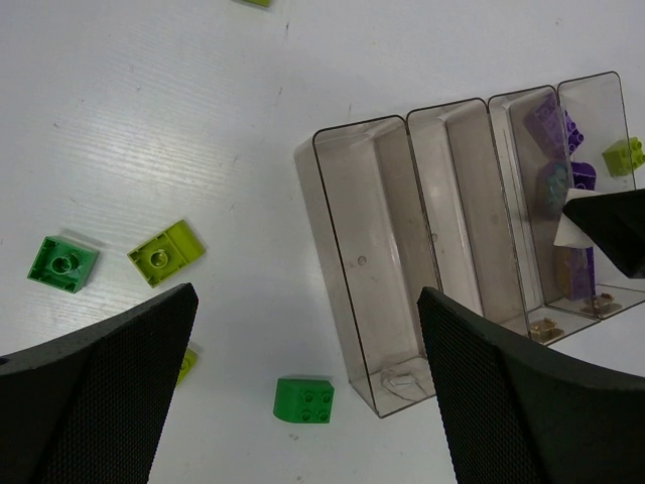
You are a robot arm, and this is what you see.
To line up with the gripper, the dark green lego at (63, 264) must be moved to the right in this image.
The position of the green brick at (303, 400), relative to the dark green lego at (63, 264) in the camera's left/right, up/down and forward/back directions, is 173 mm to the right, 117 mm down and 47 mm forward.
